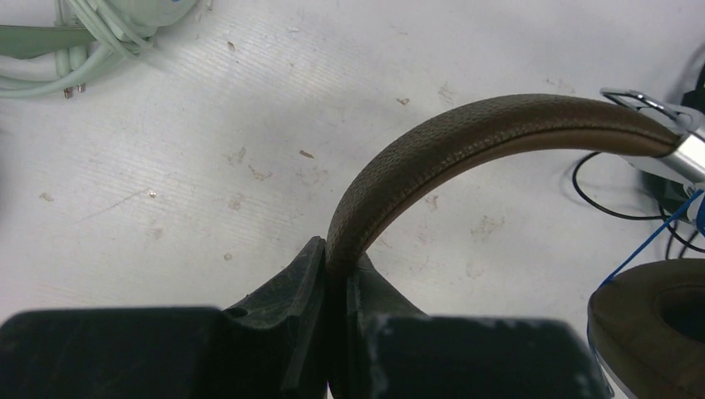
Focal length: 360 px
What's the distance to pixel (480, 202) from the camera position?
Pixel (480, 202) sits about 0.346 m away.
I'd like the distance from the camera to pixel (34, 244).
About 0.271 m from the camera.
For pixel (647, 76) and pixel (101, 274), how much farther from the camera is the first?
By about 0.057 m.
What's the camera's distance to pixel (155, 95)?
0.259 m from the camera.
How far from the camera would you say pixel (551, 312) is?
I'd say 0.411 m.
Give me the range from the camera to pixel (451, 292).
Maybe 0.371 m.
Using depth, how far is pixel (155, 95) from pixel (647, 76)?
0.441 m
